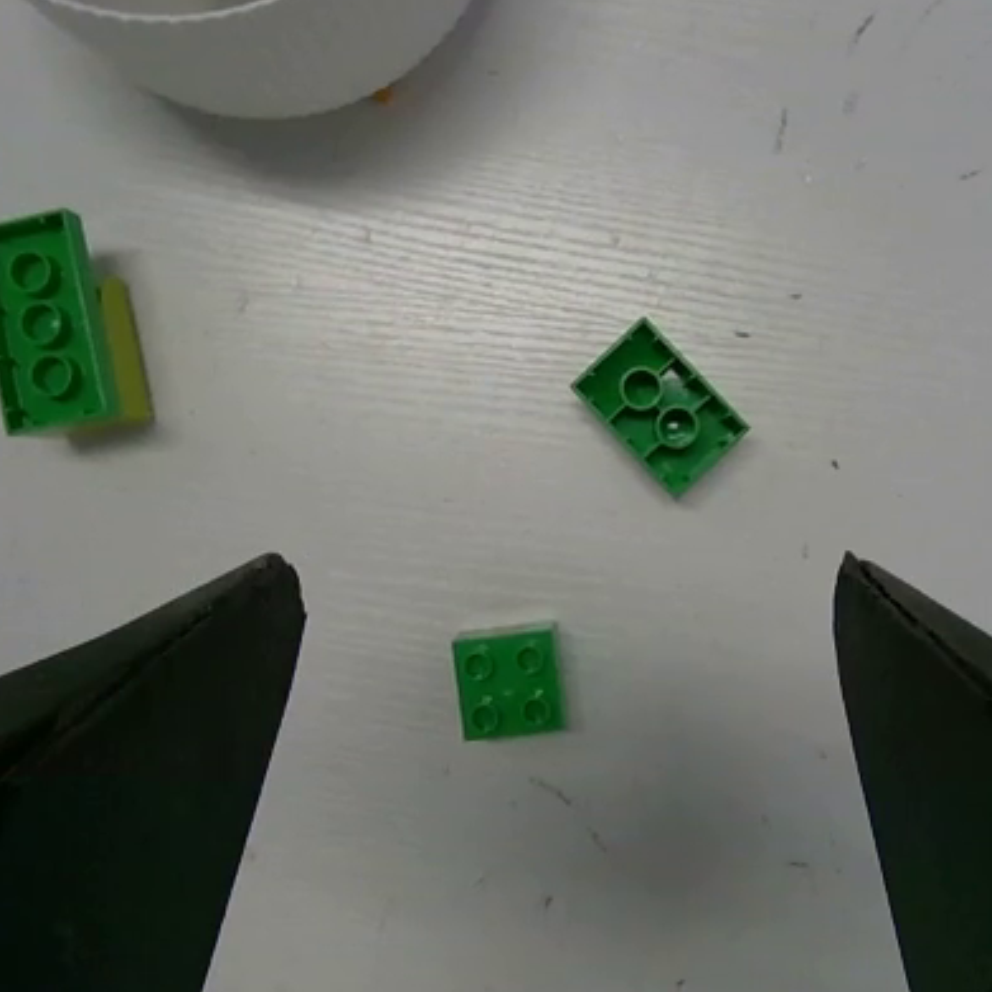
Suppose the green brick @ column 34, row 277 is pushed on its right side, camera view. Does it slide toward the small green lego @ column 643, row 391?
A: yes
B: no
B: no
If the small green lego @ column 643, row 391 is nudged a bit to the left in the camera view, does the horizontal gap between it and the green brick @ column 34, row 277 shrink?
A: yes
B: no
A: yes
